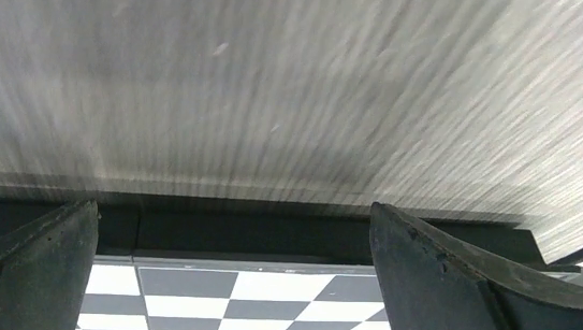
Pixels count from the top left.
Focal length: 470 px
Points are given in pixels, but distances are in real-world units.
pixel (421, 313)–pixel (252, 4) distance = 8 centimeters
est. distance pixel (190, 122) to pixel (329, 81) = 4 centimeters
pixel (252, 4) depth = 9 centimeters
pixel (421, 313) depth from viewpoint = 11 centimeters
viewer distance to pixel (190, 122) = 12 centimeters
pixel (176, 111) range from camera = 12 centimeters
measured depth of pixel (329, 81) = 11 centimeters
